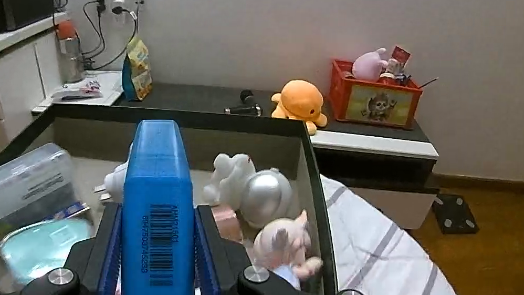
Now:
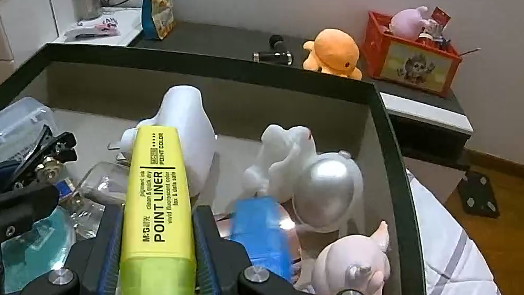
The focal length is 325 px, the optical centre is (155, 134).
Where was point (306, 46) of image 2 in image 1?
[274, 98]
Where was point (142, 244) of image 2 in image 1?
moved
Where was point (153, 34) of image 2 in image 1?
[132, 96]
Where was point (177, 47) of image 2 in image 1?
[155, 106]
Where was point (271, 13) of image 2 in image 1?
[242, 70]
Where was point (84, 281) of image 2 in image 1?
on the gripper
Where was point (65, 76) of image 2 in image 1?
[67, 129]
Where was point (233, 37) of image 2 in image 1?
[207, 95]
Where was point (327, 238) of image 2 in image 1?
hidden
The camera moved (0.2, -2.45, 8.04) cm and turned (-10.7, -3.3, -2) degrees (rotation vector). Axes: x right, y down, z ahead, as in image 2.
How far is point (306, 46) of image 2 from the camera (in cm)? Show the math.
Match in image 1: (274, 98)
Lens distortion: too large to triangulate
Depth by eye: about 91.2 cm
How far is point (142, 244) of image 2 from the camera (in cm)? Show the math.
Match in image 1: it moved, so can't triangulate
Depth by eye: about 10.3 cm
